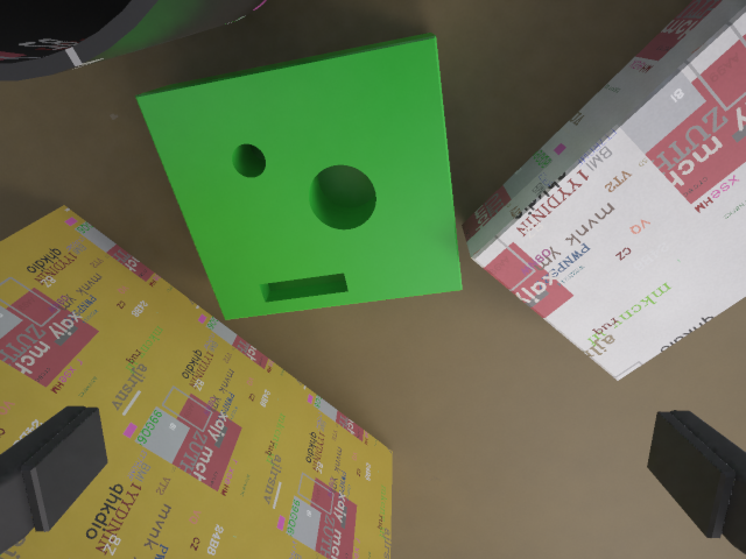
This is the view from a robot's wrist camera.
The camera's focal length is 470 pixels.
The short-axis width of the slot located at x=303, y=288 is 0.7 centimetres.
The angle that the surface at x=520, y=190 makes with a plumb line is 0 degrees.
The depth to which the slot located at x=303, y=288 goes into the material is 0.7 centimetres.
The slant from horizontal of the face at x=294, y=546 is 90 degrees.
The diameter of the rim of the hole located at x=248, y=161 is 0.9 centimetres.
